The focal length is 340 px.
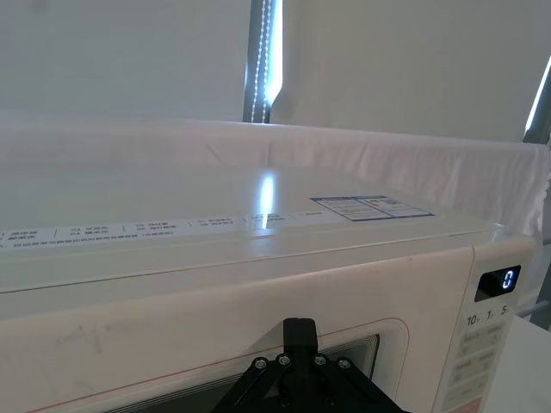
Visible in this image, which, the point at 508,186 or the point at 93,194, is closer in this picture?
the point at 93,194

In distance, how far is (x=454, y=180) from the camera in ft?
2.641

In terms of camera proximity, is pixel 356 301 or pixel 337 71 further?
pixel 337 71

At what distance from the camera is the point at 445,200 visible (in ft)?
2.660

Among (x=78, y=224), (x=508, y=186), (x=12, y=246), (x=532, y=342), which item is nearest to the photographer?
(x=12, y=246)

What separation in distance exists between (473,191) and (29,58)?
96.8 centimetres

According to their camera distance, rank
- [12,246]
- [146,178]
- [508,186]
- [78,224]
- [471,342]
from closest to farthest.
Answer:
[12,246], [78,224], [471,342], [146,178], [508,186]

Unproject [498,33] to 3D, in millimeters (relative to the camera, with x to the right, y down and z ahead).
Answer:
(730, -578, 1126)

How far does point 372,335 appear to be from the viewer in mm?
210

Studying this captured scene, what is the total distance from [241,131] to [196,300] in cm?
38.0

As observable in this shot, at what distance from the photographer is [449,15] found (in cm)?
97.9

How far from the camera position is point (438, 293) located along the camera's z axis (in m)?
0.227

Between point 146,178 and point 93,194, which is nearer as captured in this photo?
point 93,194

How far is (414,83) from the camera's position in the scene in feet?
3.223

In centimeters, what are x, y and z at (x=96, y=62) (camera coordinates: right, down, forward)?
(-31.3, -24.8, 58.3)

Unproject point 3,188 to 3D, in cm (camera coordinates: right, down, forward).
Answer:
(-22.1, -1.5, 27.2)

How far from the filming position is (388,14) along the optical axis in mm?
861

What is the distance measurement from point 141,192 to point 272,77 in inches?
21.00

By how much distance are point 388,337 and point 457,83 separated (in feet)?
3.656

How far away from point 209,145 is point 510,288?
38.3cm

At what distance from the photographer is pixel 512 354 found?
54.1 cm

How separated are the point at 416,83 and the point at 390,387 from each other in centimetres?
95.1

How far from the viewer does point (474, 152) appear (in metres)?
0.822
